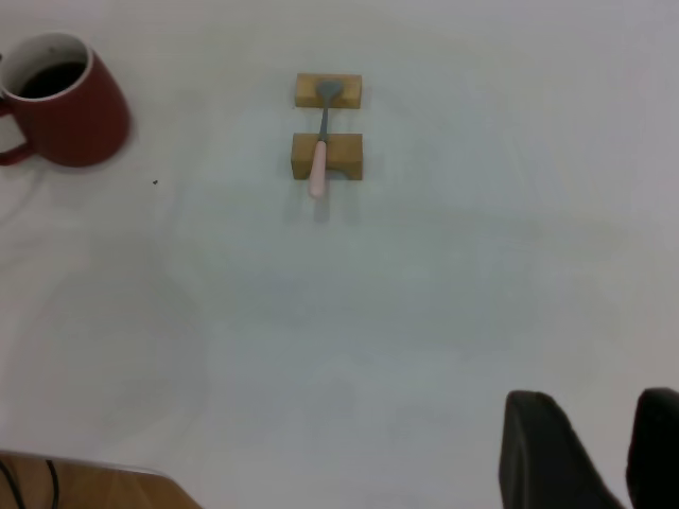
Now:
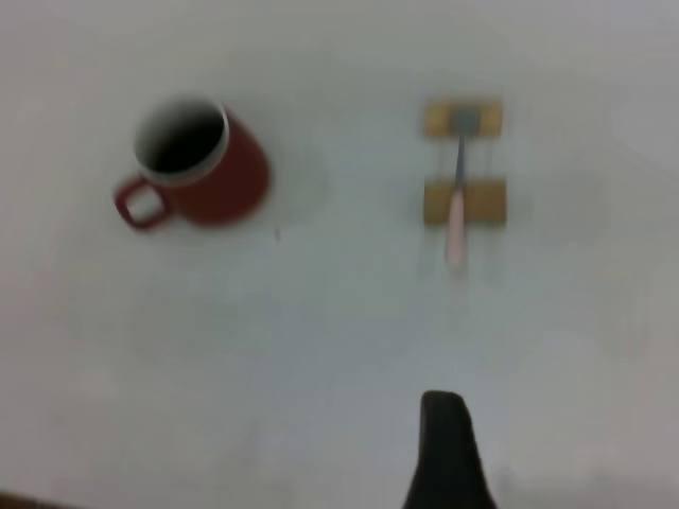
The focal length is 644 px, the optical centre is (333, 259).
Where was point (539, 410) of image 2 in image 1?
[387, 324]
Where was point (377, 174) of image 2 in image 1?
[250, 133]
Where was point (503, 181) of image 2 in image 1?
[360, 136]
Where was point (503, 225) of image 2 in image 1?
[360, 177]
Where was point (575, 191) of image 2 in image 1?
[420, 152]
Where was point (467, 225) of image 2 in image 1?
[329, 172]
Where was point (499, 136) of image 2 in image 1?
[358, 107]
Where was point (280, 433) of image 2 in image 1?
[145, 352]
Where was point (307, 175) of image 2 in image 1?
[184, 131]
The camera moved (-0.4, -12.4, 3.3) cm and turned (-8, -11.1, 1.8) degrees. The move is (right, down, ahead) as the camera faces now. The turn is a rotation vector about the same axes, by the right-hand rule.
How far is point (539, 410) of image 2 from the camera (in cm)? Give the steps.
Same point in image 1: (387, 324)
Lens distortion: small
Corrected for the turn = (387, 324) rotated by (8, 11.1, -1.8) degrees = (517, 230)
Disparity in y = 230 − 410 = -180 px
Pixels from centre = 230 − 259 = -29 px
Depth = (focal length × move down − pixels from centre × move ahead) ÷ disparity = (644 × (-12.4) − (-29) × 3.3) ÷ (-180) = (-7985.6 − (-95.7)) ÷ (-180) = -7889.9 ÷ (-180) = 43.8 cm
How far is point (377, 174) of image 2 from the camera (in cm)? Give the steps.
Same point in image 1: (250, 133)
Lens distortion: small
Corrected for the turn = (250, 133) rotated by (8, 11.1, -1.8) degrees = (369, 38)
Disparity in y = 38 − 174 = -136 px
Pixels from centre = 38 − 259 = -221 px
Depth = (focal length × move down − pixels from centre × move ahead) ÷ disparity = (644 × (-12.4) − (-221) × 3.3) ÷ (-136) = (-7985.6 − (-729.3)) ÷ (-136) = -7256.3 ÷ (-136) = 53.4 cm
